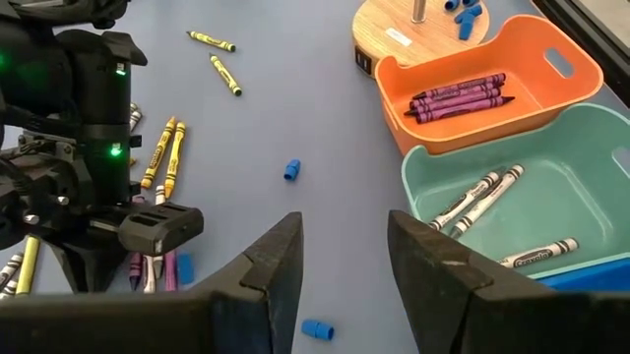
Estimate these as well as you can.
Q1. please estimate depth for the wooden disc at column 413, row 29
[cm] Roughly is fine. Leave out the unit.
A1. 33

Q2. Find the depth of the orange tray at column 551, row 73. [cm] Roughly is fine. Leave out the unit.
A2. 27

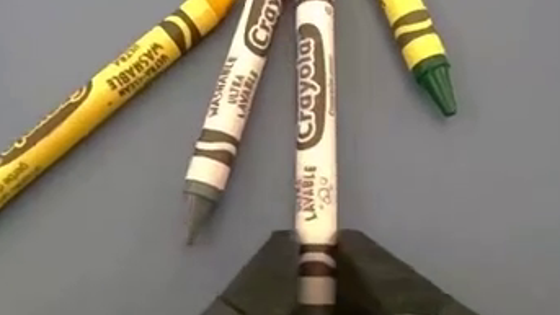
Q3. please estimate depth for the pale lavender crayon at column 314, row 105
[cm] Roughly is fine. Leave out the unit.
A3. 11

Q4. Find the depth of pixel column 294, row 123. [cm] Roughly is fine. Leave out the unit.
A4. 12

